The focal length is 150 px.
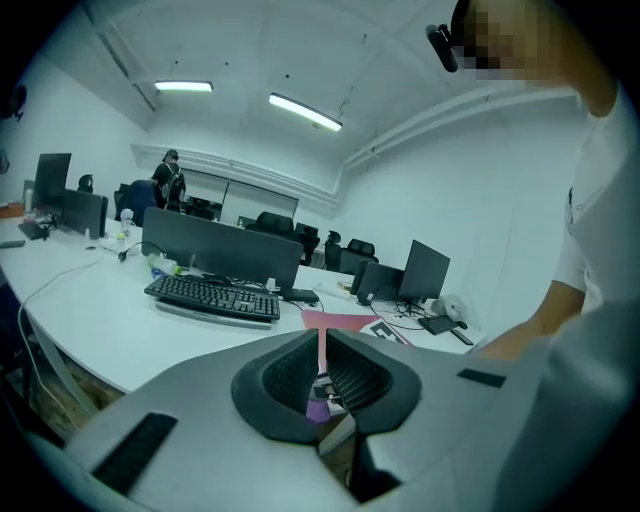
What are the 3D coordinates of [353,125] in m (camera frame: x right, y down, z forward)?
(0.594, -2.477, 2.326)

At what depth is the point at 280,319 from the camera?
50.5cm

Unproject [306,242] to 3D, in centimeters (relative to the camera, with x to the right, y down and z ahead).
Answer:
(-31.5, -25.6, 299.5)

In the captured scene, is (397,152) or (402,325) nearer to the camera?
(402,325)

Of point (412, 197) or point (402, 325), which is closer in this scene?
point (402, 325)

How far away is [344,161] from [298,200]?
57.35 inches

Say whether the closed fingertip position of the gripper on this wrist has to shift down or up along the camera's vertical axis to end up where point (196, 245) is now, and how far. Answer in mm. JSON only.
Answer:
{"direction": "up", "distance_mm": 97}

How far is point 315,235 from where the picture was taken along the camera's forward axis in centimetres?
304.5

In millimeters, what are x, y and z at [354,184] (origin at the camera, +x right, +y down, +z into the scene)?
(768, -1693, 3372)

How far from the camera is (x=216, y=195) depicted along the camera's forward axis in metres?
3.05

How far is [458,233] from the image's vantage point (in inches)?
47.40

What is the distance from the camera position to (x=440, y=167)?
143.6 cm

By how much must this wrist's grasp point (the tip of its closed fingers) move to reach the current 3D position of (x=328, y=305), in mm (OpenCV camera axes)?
(23, 200, 628)

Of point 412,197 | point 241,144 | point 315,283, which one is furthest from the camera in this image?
point 241,144

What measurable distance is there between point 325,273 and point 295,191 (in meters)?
2.81

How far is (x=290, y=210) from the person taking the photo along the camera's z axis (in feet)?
12.21

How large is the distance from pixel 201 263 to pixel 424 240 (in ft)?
6.63

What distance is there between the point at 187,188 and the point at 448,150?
504.6 centimetres

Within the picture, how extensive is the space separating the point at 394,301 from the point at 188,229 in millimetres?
1327

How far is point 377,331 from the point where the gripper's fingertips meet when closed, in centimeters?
11.7

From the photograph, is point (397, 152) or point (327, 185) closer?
point (397, 152)

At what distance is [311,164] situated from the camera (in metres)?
3.31

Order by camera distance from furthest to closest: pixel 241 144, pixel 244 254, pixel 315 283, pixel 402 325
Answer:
pixel 241 144, pixel 315 283, pixel 402 325, pixel 244 254

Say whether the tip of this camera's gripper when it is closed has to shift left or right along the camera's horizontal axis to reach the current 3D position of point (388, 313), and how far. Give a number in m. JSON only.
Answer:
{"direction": "right", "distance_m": 0.388}

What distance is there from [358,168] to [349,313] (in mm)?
3654

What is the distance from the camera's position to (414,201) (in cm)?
178.4

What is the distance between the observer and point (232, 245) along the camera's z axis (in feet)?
2.02
